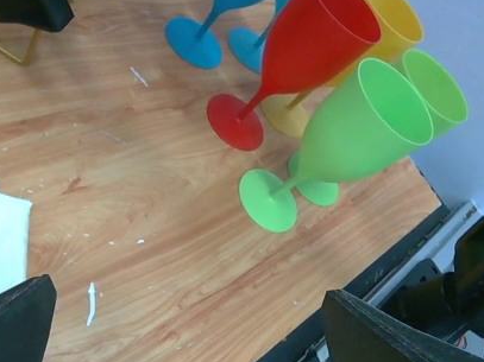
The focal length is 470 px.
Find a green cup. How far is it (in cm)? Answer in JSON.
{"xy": [374, 120], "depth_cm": 33.9}
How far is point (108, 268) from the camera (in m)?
0.365
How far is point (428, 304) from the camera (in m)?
0.472
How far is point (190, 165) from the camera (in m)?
0.456
